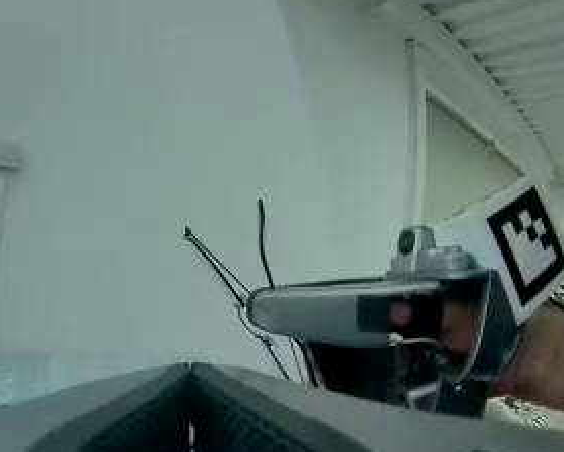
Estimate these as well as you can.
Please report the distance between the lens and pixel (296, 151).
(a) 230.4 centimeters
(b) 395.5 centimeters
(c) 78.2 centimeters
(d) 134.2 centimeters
d

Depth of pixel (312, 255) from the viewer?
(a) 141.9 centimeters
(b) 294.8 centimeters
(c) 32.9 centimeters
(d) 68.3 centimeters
a

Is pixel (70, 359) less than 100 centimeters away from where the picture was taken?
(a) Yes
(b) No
a

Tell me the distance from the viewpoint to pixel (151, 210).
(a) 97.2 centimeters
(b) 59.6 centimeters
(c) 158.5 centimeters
a

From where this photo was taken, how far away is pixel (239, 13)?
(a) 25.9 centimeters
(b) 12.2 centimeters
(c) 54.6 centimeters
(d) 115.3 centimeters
d

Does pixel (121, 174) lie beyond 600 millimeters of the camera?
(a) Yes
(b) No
a

